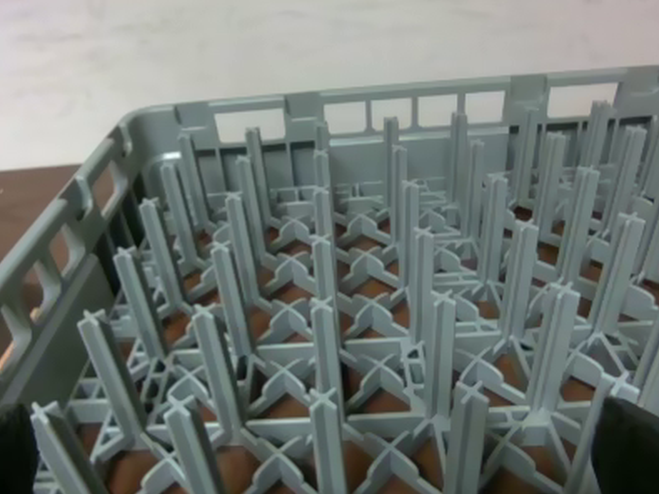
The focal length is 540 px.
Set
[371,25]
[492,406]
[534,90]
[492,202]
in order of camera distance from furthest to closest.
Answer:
[371,25]
[534,90]
[492,202]
[492,406]

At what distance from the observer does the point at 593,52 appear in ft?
1.86

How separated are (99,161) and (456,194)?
0.905ft

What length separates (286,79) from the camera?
572 mm

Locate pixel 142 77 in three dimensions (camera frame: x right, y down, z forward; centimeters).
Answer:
(-19.7, -17.8, 56.6)

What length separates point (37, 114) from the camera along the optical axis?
1.915 feet

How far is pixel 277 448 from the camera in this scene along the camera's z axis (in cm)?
27.8

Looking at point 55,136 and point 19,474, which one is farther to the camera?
point 55,136

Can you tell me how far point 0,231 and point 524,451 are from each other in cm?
48.1

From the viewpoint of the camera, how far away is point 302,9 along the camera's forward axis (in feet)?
1.76

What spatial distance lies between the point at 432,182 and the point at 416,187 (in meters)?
0.17

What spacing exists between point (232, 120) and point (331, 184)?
0.381 feet

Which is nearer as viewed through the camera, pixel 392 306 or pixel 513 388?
pixel 513 388

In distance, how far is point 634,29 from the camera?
55.7cm

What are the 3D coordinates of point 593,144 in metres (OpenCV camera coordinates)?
(0.221, -0.086, 0.457)

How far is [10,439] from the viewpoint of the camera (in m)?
0.08

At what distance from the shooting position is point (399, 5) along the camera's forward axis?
0.54 metres

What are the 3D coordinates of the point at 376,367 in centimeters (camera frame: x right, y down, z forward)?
(2.6, 6.7, 29.9)

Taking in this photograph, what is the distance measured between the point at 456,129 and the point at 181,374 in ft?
0.98

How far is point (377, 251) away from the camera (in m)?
0.40

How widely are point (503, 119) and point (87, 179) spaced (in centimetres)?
33.4

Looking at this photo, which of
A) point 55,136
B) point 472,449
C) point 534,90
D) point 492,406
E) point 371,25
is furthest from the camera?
point 55,136

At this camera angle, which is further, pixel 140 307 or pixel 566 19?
pixel 566 19
